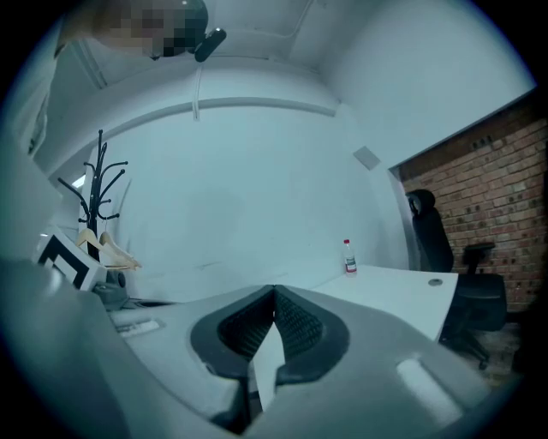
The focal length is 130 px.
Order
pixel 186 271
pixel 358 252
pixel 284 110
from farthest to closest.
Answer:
1. pixel 284 110
2. pixel 358 252
3. pixel 186 271

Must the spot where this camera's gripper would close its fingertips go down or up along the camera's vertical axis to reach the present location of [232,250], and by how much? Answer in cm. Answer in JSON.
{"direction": "down", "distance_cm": 11.5}

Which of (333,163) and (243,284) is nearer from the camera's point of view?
(243,284)

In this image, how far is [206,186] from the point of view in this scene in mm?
665

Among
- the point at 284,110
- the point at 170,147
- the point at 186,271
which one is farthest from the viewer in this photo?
the point at 284,110

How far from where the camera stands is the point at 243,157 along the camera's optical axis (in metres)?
0.752

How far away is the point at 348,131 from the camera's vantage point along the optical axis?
3.371ft

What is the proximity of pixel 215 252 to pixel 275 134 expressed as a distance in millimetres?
880

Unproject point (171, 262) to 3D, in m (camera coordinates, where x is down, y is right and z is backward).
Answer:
(0.232, -0.539, -0.548)

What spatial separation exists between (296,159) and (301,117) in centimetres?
50.4

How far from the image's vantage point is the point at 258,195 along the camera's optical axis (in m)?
0.730

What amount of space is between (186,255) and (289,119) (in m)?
1.216

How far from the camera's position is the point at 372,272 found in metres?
0.641

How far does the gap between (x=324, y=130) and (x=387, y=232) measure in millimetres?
1093

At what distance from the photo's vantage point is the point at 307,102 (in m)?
0.946

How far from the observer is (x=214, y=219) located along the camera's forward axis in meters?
0.647

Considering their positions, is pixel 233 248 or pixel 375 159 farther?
pixel 375 159

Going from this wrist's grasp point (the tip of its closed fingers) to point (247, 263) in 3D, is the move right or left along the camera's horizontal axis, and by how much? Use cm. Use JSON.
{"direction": "left", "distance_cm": 14.0}

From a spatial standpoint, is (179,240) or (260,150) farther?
(260,150)

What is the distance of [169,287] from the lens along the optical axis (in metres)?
0.518

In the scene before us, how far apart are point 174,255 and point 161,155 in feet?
2.060

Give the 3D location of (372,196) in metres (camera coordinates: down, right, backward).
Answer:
(-0.193, 0.869, -0.995)

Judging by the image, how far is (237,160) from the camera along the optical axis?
738mm

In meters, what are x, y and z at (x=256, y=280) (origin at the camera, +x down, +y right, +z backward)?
(0.328, -0.098, -0.637)

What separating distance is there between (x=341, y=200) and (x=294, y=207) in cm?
38.4

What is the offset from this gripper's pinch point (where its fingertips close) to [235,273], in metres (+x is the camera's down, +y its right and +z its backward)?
(0.229, -0.195, -0.515)

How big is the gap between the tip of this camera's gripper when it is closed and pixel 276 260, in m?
0.606
